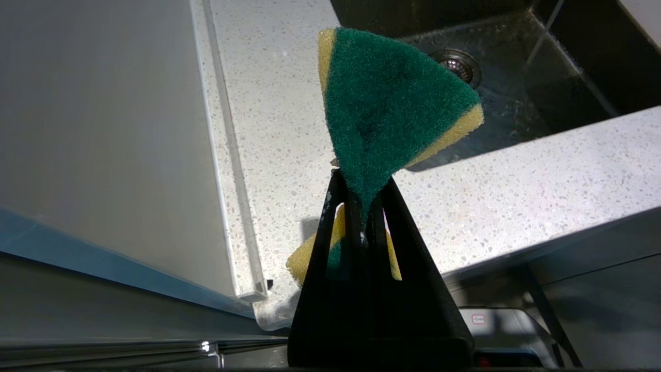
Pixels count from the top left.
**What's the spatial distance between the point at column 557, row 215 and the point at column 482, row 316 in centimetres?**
71.6

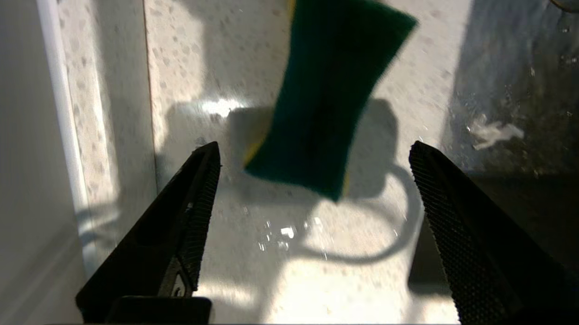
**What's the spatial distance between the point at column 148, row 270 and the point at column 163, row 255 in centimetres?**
0.5

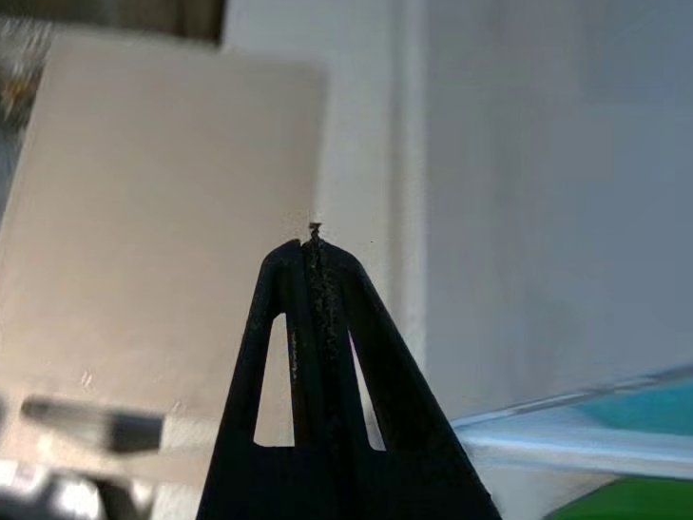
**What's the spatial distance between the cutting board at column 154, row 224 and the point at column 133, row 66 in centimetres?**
16.2

